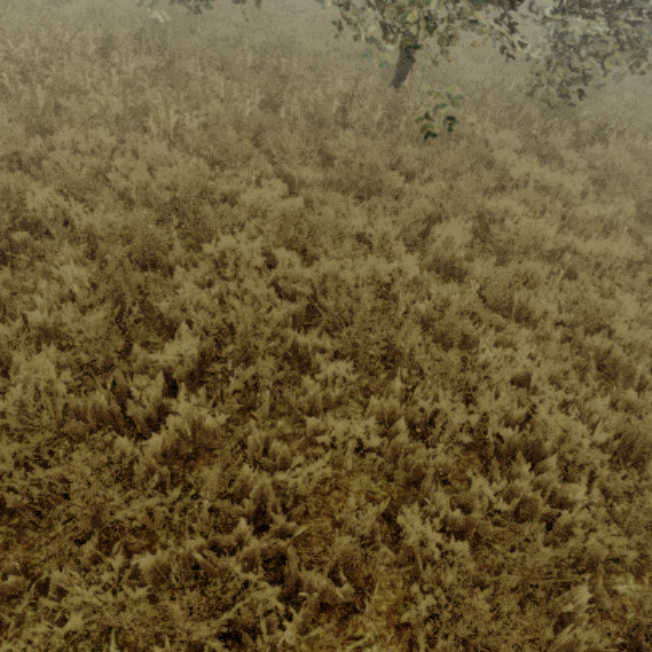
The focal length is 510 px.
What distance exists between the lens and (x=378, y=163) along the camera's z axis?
7.23 meters

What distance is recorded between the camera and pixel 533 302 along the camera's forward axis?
5.33 meters

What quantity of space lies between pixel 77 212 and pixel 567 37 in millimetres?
7472

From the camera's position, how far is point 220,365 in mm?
4460

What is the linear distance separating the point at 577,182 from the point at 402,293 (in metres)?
3.85

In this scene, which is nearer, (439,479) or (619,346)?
(439,479)

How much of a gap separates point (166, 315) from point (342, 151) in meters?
4.27

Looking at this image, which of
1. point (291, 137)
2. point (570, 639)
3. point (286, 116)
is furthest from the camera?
point (286, 116)

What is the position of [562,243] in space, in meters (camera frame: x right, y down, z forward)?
(3.23, -1.13, 6.59)

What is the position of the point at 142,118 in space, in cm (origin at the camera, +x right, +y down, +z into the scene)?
(-271, -316, 820)

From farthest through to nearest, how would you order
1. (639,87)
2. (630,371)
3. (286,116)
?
(639,87)
(286,116)
(630,371)

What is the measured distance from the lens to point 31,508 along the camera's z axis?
372 centimetres

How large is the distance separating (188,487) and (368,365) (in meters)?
1.85

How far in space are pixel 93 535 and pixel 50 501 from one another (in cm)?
38

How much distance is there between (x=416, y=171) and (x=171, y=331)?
476 cm

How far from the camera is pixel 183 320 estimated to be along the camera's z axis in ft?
16.0

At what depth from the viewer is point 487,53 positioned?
1315cm

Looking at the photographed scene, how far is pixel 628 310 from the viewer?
5.24 m

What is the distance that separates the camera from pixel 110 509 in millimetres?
3461

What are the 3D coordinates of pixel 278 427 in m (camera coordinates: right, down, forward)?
(-0.37, 0.85, 4.43)

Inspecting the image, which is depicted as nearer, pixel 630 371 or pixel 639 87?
pixel 630 371

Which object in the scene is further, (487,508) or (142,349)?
(142,349)

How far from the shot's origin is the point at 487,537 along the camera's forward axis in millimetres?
3766
